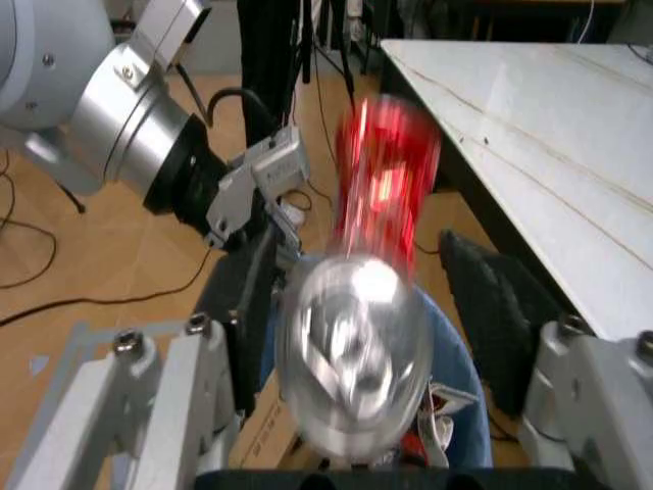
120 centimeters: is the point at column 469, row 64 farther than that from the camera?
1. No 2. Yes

1.

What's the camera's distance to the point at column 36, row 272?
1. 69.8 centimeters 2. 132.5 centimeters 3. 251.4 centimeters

2.

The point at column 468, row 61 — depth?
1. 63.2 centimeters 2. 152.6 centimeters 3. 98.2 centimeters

1.

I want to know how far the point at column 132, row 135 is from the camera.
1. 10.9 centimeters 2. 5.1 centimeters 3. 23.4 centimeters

3.

